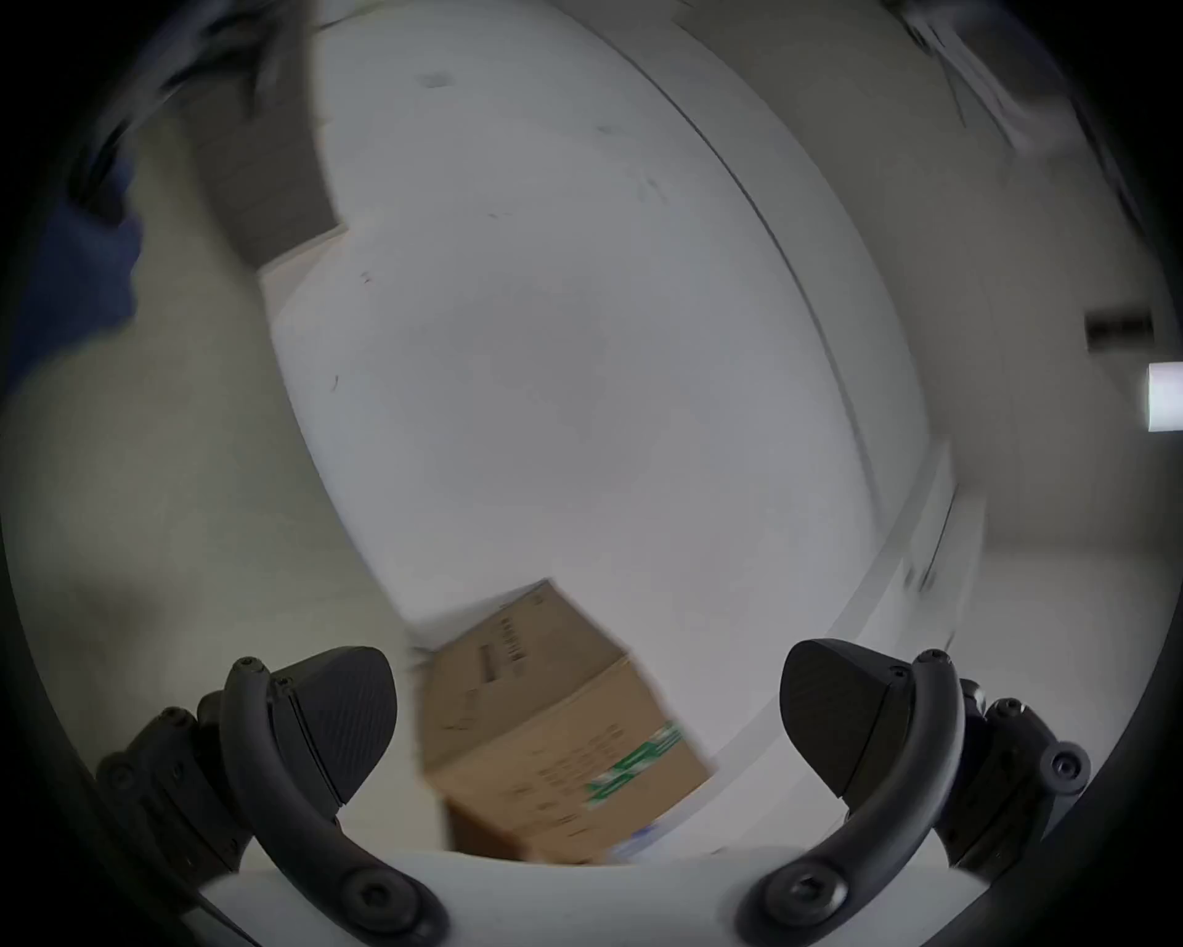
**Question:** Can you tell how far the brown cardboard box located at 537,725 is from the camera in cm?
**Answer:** about 53.7 cm

